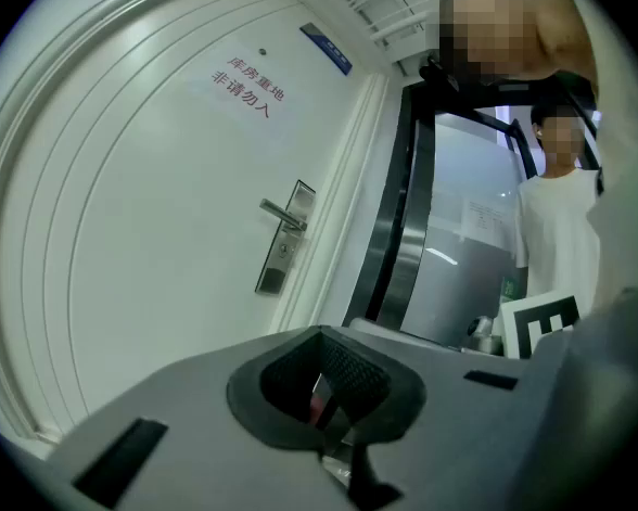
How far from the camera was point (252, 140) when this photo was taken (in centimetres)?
35.2

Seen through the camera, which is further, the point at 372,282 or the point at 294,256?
the point at 372,282

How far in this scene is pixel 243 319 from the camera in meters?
0.409

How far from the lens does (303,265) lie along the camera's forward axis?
0.484 meters

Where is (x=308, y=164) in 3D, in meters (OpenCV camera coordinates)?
(-0.032, -0.290, 0.476)

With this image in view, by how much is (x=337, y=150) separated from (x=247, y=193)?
38.4cm

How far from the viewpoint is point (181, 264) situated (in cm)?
29.7

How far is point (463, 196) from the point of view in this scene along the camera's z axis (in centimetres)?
62.6

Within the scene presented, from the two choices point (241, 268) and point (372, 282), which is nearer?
point (241, 268)

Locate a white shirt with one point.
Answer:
(552, 234)

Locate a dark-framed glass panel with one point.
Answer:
[444, 245]

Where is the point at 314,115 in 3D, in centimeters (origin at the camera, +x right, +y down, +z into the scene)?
(-1.4, -47.9, 45.5)

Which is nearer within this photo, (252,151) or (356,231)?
(252,151)

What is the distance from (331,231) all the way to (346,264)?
0.538ft

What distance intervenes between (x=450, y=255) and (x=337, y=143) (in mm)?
666

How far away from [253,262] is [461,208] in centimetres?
91.2

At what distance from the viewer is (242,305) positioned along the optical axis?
40.4cm

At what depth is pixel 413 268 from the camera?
26.47 inches

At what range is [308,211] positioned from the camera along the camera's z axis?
19.59 inches
